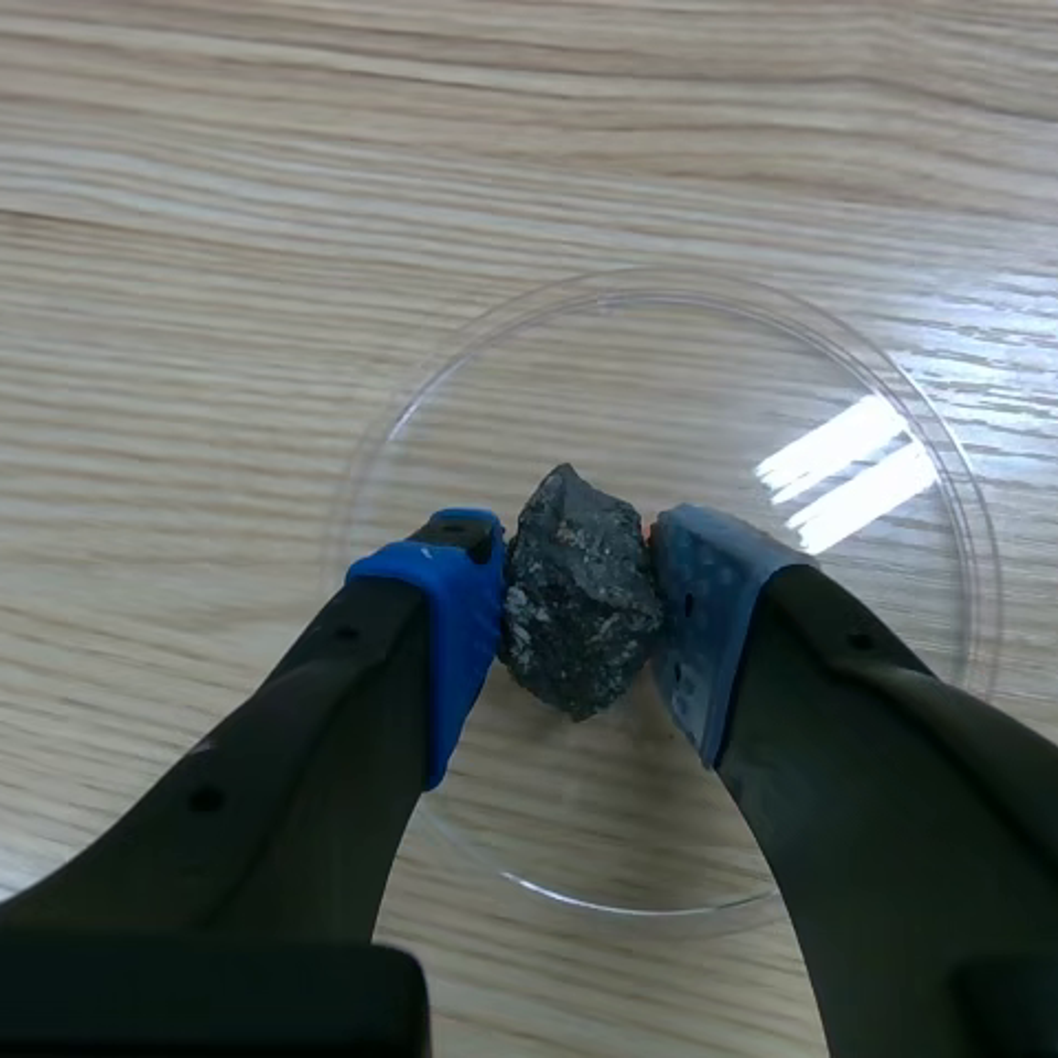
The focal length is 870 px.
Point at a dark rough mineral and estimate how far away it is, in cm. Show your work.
Location: (583, 618)
Edges: (510, 552), (653, 647)
Size in the image = √((653 - 510)² + (647 - 552)²) = 172 px
Actual size ≈ 2.6 cm
Depth = focal length · actual size / size in the image = 870 · 2.6 / 172 = 13.2 cm
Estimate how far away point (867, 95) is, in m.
0.141
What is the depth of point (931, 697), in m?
0.083
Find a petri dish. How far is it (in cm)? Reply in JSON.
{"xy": [684, 386], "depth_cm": 13.7}
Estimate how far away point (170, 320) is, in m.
0.149
